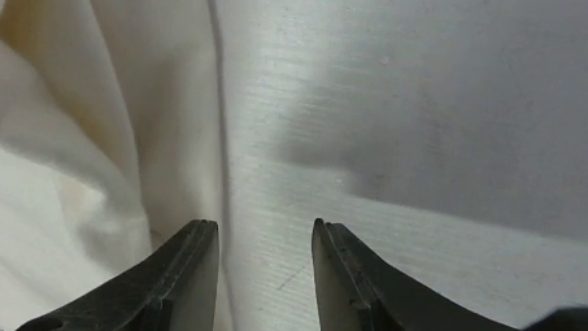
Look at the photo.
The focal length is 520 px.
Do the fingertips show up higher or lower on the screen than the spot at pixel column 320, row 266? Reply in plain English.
In the image, the fingertips appear higher than the spot at pixel column 320, row 266.
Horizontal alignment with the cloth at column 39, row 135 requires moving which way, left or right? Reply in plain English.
I'd say left.
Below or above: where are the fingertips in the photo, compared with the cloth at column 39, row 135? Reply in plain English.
The fingertips appear below the cloth at column 39, row 135 in the photo.
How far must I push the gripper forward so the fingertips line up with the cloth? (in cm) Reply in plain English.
3.1 centimetres.
